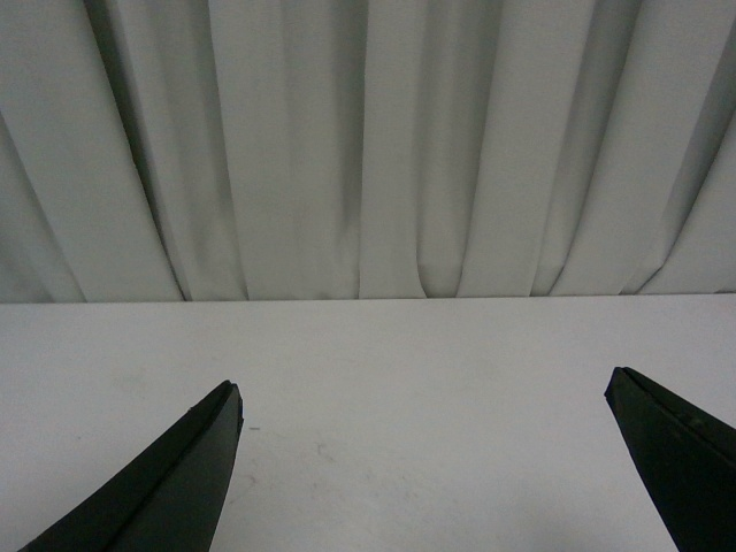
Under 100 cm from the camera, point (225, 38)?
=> yes
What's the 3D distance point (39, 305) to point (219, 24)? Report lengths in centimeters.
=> 43.6 cm
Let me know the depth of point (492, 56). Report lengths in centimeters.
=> 43.6 cm
